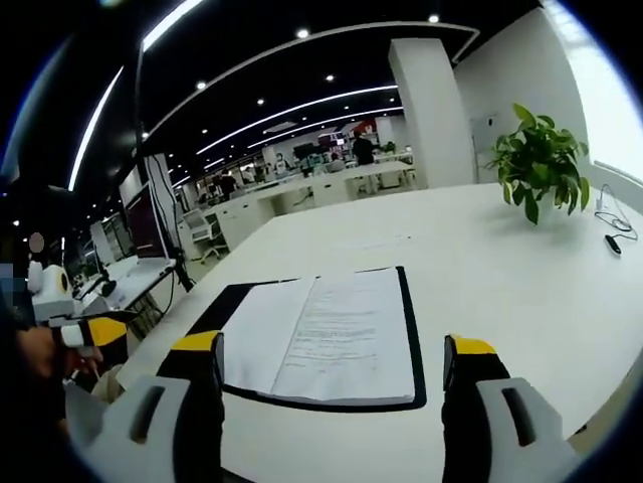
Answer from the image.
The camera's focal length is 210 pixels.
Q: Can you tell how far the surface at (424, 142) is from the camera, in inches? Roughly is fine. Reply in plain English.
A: Along the camera's viewing axis, the surface at (424, 142) is 90 inches out.
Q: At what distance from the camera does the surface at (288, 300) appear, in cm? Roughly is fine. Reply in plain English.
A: The estimated depth of the surface at (288, 300) from the camera is 44 centimeters.
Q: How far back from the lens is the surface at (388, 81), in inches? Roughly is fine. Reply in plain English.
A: Relative to the camera, the surface at (388, 81) sits at a depth of 149 inches.
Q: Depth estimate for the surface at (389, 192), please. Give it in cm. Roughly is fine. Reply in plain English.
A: The depth of the surface at (389, 192) is 437 centimeters.
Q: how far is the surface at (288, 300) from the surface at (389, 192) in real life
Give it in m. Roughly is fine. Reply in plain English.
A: The direct distance between the surface at (389, 192) and the surface at (288, 300) works out to 4.36 meters.
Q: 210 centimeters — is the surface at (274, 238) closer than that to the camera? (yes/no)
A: Yes
